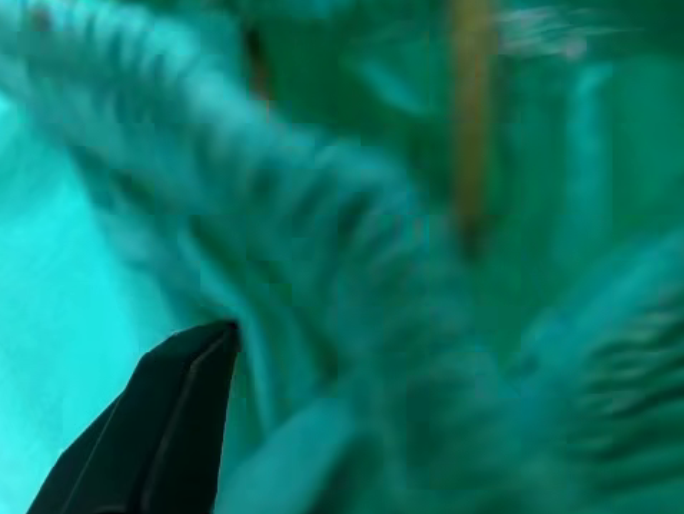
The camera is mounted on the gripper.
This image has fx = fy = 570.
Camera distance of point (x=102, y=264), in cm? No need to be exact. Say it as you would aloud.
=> eleven centimetres
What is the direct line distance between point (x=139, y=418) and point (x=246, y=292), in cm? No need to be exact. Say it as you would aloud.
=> three centimetres
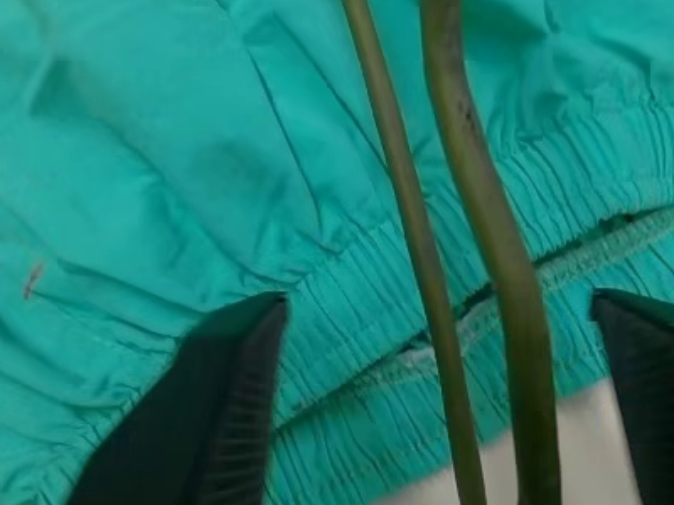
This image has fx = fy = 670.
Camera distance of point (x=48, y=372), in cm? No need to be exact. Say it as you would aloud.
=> fourteen centimetres
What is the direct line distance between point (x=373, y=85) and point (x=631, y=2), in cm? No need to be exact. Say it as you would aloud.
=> five centimetres
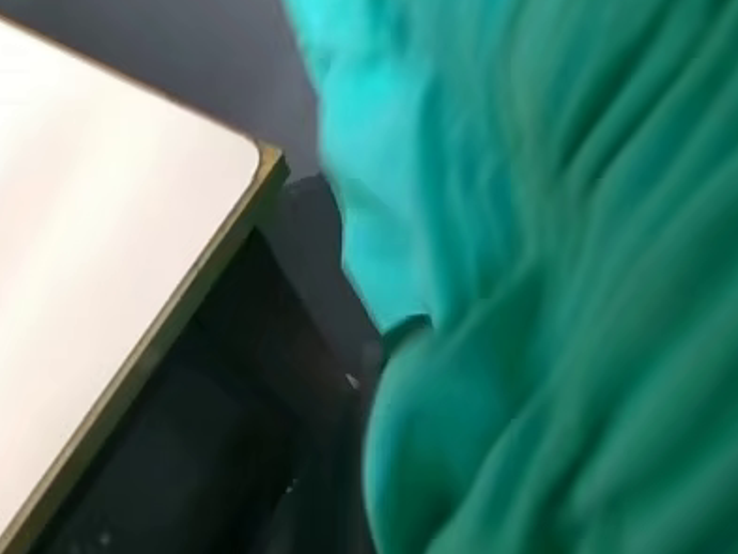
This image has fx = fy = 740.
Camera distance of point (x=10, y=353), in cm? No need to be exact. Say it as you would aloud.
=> twenty-six centimetres
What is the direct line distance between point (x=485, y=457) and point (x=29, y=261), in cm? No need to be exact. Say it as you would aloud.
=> twenty-five centimetres
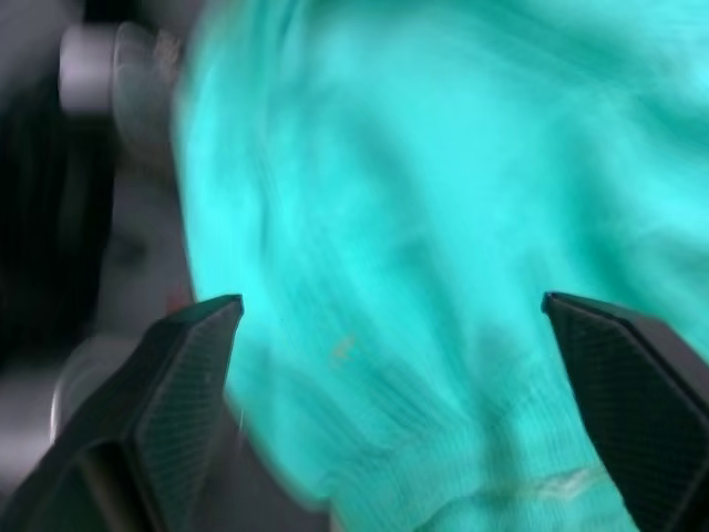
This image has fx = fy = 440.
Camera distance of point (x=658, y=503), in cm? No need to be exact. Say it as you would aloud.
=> seven centimetres
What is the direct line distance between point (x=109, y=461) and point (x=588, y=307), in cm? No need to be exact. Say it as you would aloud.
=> nine centimetres
